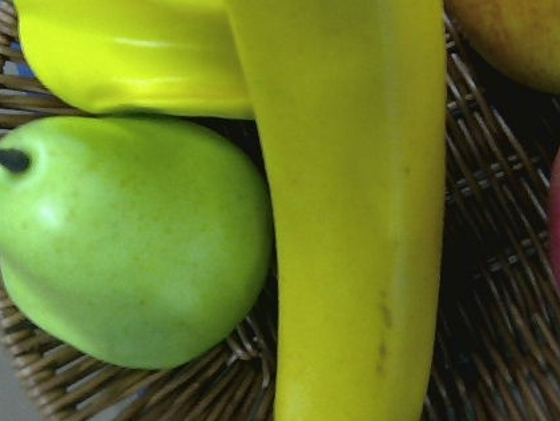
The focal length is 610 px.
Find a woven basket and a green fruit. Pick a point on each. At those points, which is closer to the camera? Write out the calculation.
Woven basket: pixel (522, 395), depth: about 18.6 cm
Green fruit: pixel (132, 231), depth: about 14.5 cm
Depths: 14.5 < 18.6
Closer: green fruit
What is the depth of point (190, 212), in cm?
15.2
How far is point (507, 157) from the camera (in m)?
0.193
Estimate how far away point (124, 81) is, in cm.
15.2
